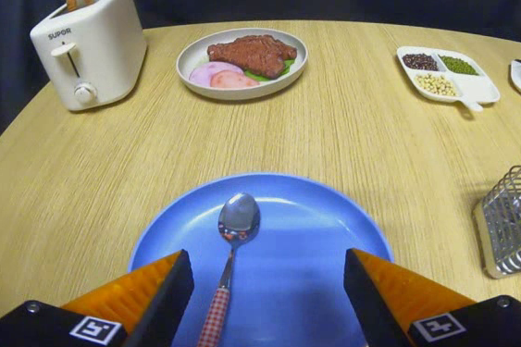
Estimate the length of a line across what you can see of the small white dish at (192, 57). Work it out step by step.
Actual size ≈ 19.6 cm
Edge pixels: (176, 64), (304, 64)
Size in the image = 304 - 176 = 128 px
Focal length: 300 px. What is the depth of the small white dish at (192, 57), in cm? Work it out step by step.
Distance from the camera = focal length × actual size / size in the image = 300 × 19.6 / 128 = 45.9 cm
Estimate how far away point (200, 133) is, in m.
0.35
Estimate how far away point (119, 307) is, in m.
0.08
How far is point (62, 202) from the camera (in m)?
0.28
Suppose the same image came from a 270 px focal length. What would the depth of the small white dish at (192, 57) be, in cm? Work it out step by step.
Distance from the camera = focal length × actual size / size in the image = 270 × 19.6 / 128 = 41.3 cm
